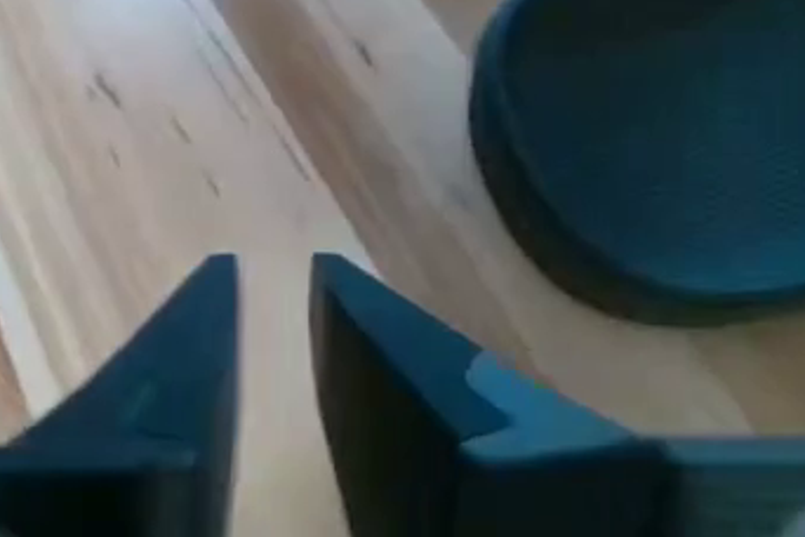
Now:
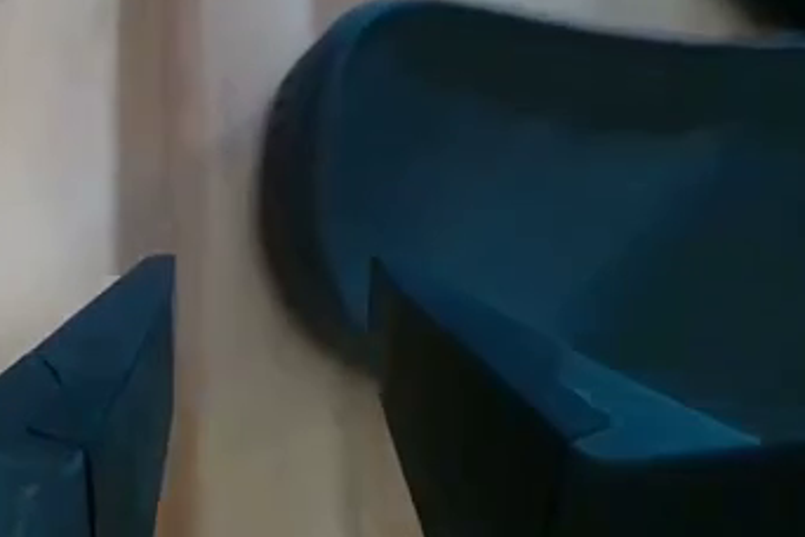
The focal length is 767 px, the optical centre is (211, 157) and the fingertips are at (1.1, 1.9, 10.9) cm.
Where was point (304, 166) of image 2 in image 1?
[531, 177]
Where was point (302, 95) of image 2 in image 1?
[490, 118]
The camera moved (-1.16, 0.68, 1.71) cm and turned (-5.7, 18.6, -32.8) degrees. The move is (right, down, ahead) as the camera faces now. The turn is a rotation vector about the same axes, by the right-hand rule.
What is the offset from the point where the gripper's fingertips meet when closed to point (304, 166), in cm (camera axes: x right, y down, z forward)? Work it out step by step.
Same point in image 1: (531, 177)
Lens distortion: small
Corrected for the turn = (531, 177) rotated by (5.7, -18.6, 32.8) degrees = (241, 196)
Disparity in x = 241 − 304 = -63 px
Pixels from centre = 241 − 211 = 30 px
Depth = (focal length × move right − pixels from centre × move ahead) / disparity = (767 × (-1.16) − 30 × 1.71) / (-63) = (-889.72 − 51.3) / (-63) = -941.02 / (-63) = 14.9 cm
Right of the camera = (x − centre x) × depth / focal length = (304 − 211) × 14.9 / 767 = 1.8 cm
Down from the camera = (y − centre y) × depth / focal length = (166 − 157) × 14.9 / 767 = 0.2 cm
Offset = (right, down, depth) − fingertips = (1.8, 0.2, 14.9) − (1.1, 1.9, 10.9) = (0.7, -1.7, 4.0) cm
Between the fingers? no
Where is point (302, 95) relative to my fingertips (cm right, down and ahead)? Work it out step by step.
Same point in image 1: (490, 118)
Lens distortion: small
Corrected for the turn = (490, 118) rotated by (5.7, -18.6, 32.8) degrees = (241, 130)
Disparity in x = 241 − 302 = -61 px
Pixels from centre = 241 − 211 = 30 px
Depth = (focal length × move right − pixels from centre × move ahead) / disparity = (767 × (-1.16) − 30 × 1.71) / (-61) = (-889.72 − 51.3) / (-61) = -941.02 / (-61) = 15.4 cm
Right of the camera = (x − centre x) × depth / focal length = (302 − 211) × 15.4 / 767 = 1.8 cm
Down from the camera = (y − centre y) × depth / focal length = (95 − 157) × 15.4 / 767 = -1.2 cm
Offset = (right, down, depth) − fingertips = (1.8, -1.2, 15.4) − (1.1, 1.9, 10.9) = (0.7, -3.1, 4.5) cm
Between the fingers? no
